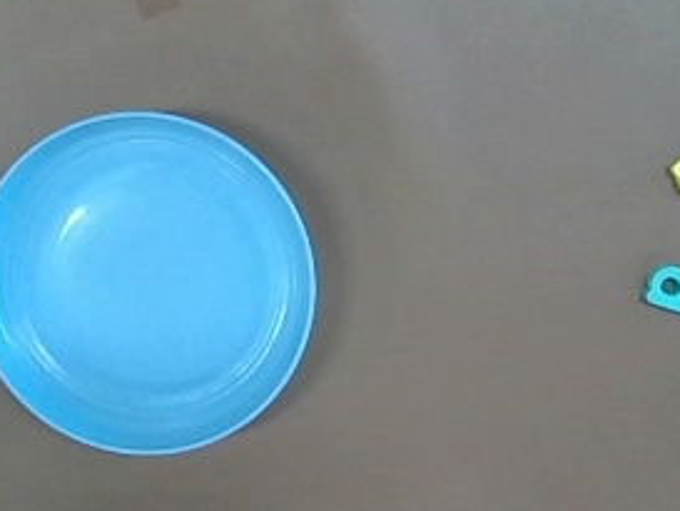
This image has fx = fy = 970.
Input: If I'm looking through this camera, how far away is pixel (195,61)? In cm, please. A rough figure will do. Just the number.
Output: 55
Input: Pixel (623,76) is how far from the camera? In cm, please. A rough figure will do. Just the number.
Output: 55
Input: Need depth of pixel (638,489) from the camera. In cm, please. A rough figure will do. Just the number.
Output: 59
Input: Could you estimate how far pixel (671,469) is from the camera? In cm, please. A rough figure will do. Just the number.
Output: 58
Input: Is pixel (449,345) more distant from the camera than 36 cm?
Output: yes
Input: What's the depth to pixel (215,255)? In cm, please. A rough figure will do. Just the number.
Output: 57
Input: Looking at this photo, what's the depth of pixel (648,58)? In cm, please. A rough figure will do. Just the number.
Output: 55
Input: how far is it pixel (449,345) to pixel (215,255)
In cm, please. A rough figure will do. Just the number.
Output: 15
